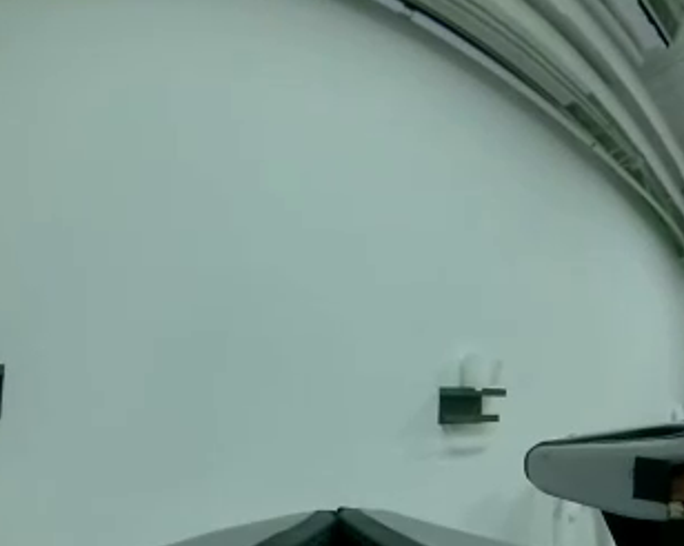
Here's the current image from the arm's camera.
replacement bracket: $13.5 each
Next: the spot at pixel (187, 471) or the point @ (249, 172), which is closer to the camera?
=> the spot at pixel (187, 471)
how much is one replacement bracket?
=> $13.5
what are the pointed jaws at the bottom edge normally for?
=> gripping and picking things up
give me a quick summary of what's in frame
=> A large pale surface with a small dark two-pronged piece on it, a grey rounded object at the right, and long curved strips in the top right corner.
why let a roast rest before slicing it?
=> Resting helps the meat hold on to its juices when you cut it.
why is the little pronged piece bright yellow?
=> It isn't yellow, it's a dark, nearly black colour.
